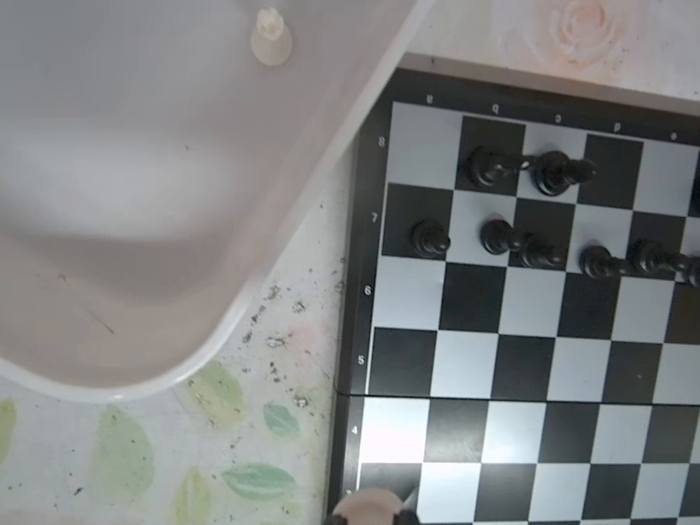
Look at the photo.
Estimate depth: the black-and-silver checked chessboard @ <586, 375>.

0.24 m

Estimate depth: the blurred white oblong plastic tub @ <14, 131>.

0.20 m

Estimate depth: the point at <691, 419>.

0.25 m

Estimate depth: the point at <317, 439>.

0.24 m

